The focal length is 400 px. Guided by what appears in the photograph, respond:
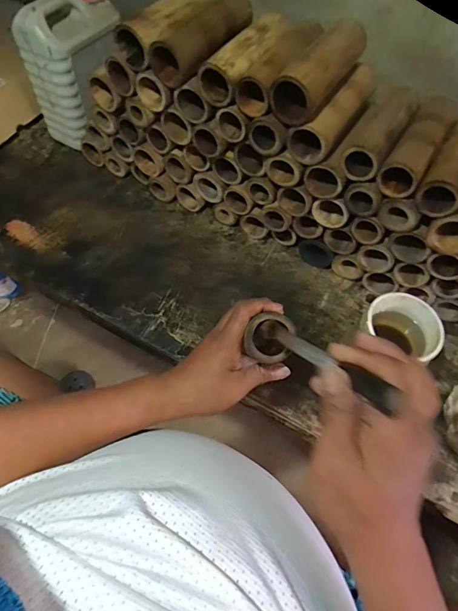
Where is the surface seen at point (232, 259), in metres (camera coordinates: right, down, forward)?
(0.006, -0.080, 0.689)

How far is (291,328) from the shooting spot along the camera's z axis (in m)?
0.402

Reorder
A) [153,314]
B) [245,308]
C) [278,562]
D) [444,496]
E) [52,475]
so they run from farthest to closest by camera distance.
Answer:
[153,314]
[444,496]
[245,308]
[52,475]
[278,562]

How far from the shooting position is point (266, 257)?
0.695 meters

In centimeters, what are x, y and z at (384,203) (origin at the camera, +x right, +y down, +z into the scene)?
(20.6, -13.6, 53.2)

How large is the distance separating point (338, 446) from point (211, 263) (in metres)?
0.477

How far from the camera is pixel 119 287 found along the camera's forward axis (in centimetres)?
64.4

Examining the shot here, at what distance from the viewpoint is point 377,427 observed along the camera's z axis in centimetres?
23.7

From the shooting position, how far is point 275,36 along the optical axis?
54.7 cm

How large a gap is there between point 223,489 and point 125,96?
0.564m

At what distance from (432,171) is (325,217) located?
15.8 cm

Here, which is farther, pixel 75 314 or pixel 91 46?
pixel 75 314

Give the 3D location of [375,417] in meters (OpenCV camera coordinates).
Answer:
(0.088, 0.067, 0.240)

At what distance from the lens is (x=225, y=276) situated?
66.7 cm

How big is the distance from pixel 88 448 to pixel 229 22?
575 millimetres

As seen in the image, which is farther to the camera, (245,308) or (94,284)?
(94,284)

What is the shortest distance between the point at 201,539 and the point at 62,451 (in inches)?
6.13

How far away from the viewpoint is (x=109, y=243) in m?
0.682

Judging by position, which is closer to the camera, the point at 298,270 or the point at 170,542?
the point at 170,542

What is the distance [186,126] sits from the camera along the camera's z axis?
0.596 metres

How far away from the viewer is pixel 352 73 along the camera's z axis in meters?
0.554

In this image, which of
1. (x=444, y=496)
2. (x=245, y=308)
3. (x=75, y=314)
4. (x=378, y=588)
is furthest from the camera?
(x=75, y=314)

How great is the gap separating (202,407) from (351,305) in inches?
13.65
